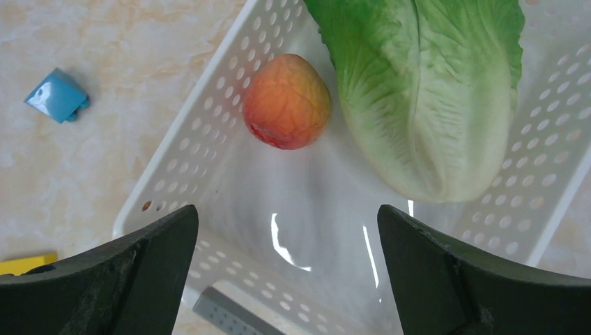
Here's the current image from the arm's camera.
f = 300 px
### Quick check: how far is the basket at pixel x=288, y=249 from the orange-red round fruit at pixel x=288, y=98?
12 centimetres.

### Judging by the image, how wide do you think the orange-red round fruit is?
6 centimetres.

